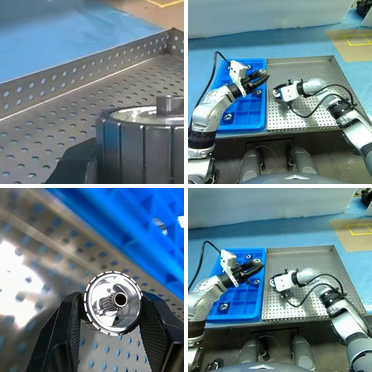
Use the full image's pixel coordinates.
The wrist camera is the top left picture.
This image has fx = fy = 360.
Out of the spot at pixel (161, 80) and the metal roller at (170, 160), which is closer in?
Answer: The metal roller at (170, 160).
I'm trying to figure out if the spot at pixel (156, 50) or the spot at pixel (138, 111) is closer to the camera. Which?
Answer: The spot at pixel (138, 111).
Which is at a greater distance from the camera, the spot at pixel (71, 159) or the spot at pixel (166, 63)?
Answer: The spot at pixel (166, 63).
